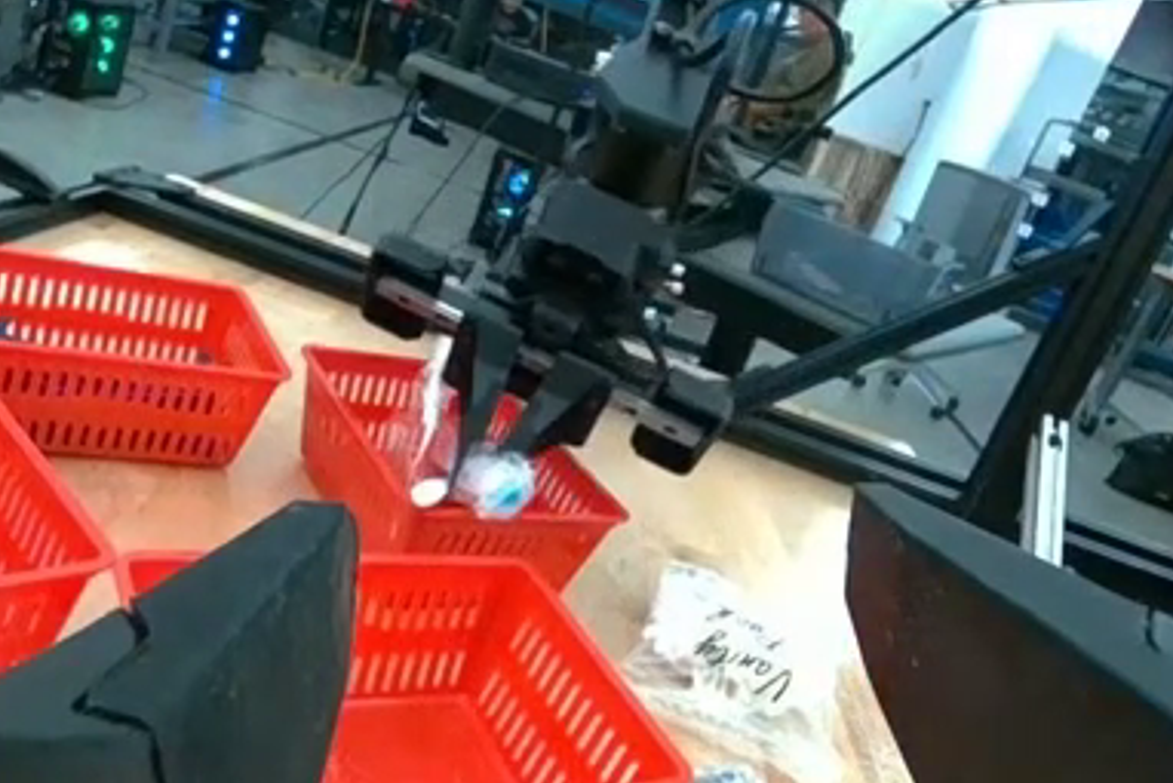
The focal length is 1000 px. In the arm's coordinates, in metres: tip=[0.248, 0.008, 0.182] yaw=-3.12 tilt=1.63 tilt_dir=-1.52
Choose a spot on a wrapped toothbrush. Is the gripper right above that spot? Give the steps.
Wrapped toothbrush: pixel (474, 465)
Going straight down, the gripper lands: below the picture
Error right in the picture ≈ 0.012 m
Error up in the picture ≈ 0.290 m
Picture right, in the arm's axes = (cos(yaw), sin(yaw)) = (cos(-3.12), sin(-3.12)) = (-1.000, -0.022)
Picture up, in the arm's axes = (-sin(yaw), cos(yaw)) = (0.022, -1.000)
Move = error right * picture right + error up * picture up = 0.012 * (-1.000, -0.022) + 0.290 * (0.022, -1.000) = (-0.006, -0.290) m
Target = tip + move = (0.248, 0.008) + (-0.006, -0.290) = (0.242, -0.282) m
Length of the move = sqrt((-0.006)^2 + (-0.290)^2) = 0.290 m
Lined up (within 0.02 m)? 0.290 >= 0.02, so no
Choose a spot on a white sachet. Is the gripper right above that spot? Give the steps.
White sachet: pixel (726, 643)
Going straight down, the gripper lands: below the picture
Error right in the picture ≈ 0.164 m
Error up in the picture ≈ 0.336 m
Picture right, in the arm's axes = (cos(yaw), sin(yaw)) = (cos(-3.12), sin(-3.12)) = (-1.000, -0.022)
Picture up, in the arm's axes = (-sin(yaw), cos(yaw)) = (0.022, -1.000)
Move = error right * picture right + error up * picture up = 0.164 * (-1.000, -0.022) + 0.336 * (0.022, -1.000) = (-0.157, -0.340) m
Target = tip + move = (0.248, 0.008) + (-0.157, -0.340) = (0.091, -0.332) m
Length of the move = sqrt((-0.157)^2 + (-0.340)^2) = 0.374 m
Lined up (within 0.02 m)? 0.374 >= 0.02, so no
